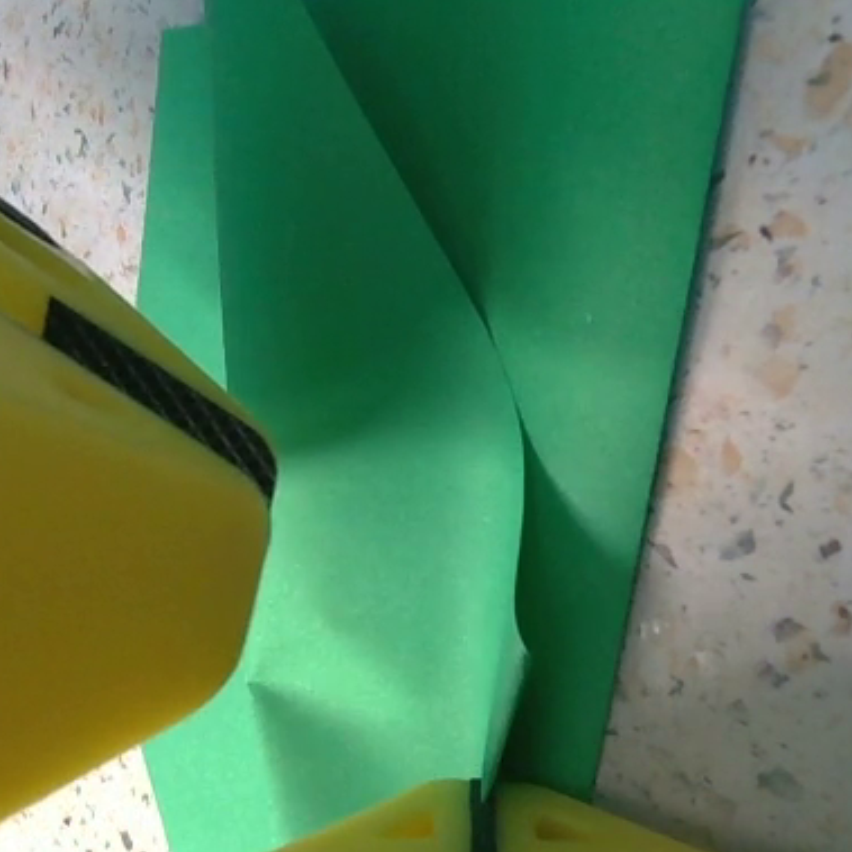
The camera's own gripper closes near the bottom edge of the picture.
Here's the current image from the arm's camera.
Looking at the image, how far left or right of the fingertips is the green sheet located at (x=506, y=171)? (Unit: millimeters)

2 to the right

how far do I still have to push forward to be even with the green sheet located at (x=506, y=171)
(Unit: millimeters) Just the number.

25

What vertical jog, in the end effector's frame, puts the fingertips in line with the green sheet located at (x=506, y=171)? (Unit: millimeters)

63 up

